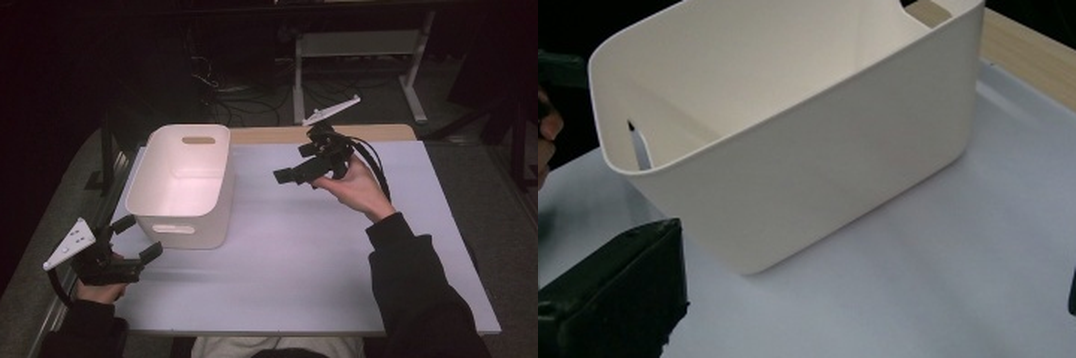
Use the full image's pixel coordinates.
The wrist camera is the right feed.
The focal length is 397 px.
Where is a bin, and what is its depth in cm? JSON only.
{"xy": [798, 120], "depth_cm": 22.4}
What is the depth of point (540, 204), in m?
0.436
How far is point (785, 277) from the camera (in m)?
0.322
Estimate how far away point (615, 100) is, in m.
0.299
